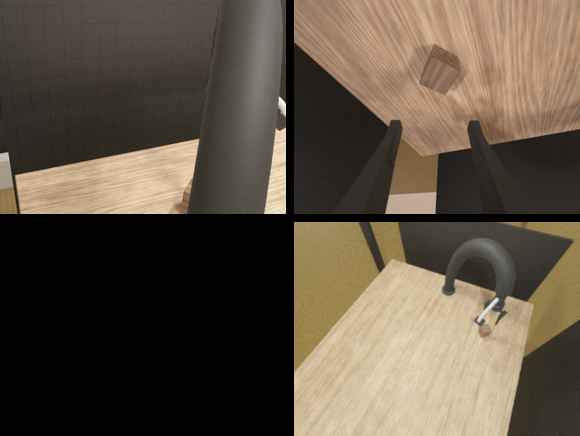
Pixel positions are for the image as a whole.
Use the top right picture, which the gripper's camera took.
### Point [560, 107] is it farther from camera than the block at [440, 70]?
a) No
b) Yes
b

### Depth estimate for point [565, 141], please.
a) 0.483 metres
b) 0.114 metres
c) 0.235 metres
a

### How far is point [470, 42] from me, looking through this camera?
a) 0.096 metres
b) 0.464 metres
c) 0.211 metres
c

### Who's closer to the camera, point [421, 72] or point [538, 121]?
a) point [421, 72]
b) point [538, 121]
a

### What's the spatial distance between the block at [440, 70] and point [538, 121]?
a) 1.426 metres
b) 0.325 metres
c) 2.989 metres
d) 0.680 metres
b

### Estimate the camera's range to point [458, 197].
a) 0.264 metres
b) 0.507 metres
b

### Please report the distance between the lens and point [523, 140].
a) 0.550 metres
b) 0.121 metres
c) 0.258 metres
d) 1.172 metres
a

